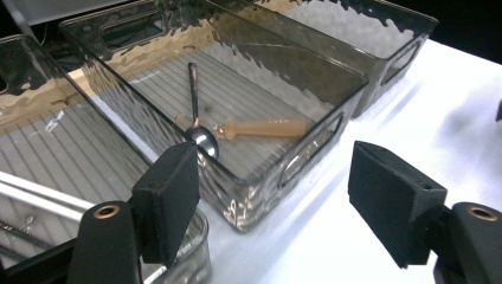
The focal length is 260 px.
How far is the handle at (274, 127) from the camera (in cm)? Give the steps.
Physical size ≈ 8.2 cm
Edges: (225, 129), (306, 127)
Size in pixels = √((306 − 225)² + (129 − 127)²) = 81 px
Distance from the camera = focal length × physical size / size in pixels = 260 × 8.2 / 81 = 26.3 cm
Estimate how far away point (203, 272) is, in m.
0.165
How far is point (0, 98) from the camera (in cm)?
24.4
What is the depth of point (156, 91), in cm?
30.4
